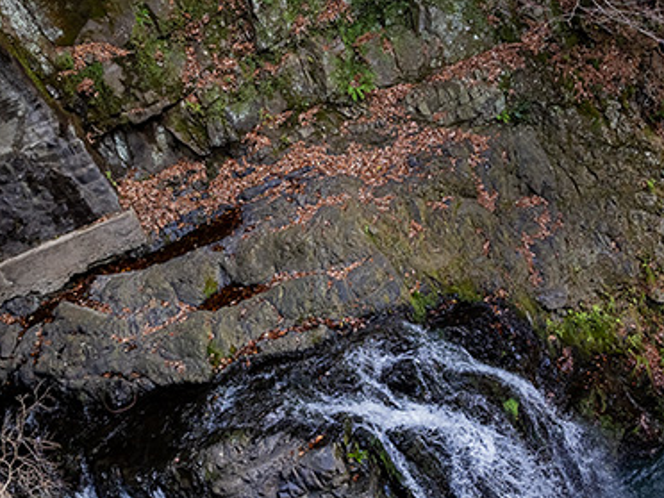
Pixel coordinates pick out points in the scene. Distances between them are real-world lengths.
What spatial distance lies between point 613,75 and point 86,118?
23.1 ft

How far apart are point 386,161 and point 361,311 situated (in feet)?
6.98

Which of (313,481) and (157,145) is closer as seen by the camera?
(313,481)

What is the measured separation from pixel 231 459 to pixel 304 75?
5.10 meters

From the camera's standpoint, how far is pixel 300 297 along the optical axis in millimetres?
6941

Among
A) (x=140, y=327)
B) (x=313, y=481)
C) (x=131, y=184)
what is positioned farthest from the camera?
(x=131, y=184)

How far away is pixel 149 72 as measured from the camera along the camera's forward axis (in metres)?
8.34

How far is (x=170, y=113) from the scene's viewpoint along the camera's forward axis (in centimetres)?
844

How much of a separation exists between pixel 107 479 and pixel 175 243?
2.92m

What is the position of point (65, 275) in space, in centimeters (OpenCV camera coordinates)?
(-325, 32, 793)

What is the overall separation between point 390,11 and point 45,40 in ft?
14.4

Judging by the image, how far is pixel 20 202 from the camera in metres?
7.69

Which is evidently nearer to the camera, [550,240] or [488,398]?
[488,398]

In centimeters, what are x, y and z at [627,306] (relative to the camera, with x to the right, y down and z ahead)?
(357, 69, 757)

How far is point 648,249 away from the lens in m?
7.95

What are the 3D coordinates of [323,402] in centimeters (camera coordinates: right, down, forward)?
(-7, 147, 615)

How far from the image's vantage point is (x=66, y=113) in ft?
25.9

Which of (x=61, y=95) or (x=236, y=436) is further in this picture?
(x=61, y=95)

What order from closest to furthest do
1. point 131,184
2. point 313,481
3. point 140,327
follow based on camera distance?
point 313,481, point 140,327, point 131,184

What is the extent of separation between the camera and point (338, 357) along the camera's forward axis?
6546mm

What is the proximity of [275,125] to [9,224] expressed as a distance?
11.3ft

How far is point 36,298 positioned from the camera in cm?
772

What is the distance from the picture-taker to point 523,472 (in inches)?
247
